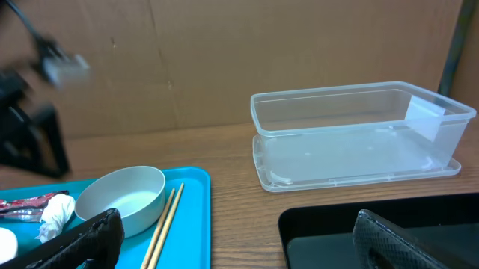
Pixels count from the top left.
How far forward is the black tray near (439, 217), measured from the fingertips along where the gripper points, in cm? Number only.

15.6

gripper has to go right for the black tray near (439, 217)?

Yes

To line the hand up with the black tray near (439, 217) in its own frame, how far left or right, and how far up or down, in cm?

right: 24.8, down: 14.6

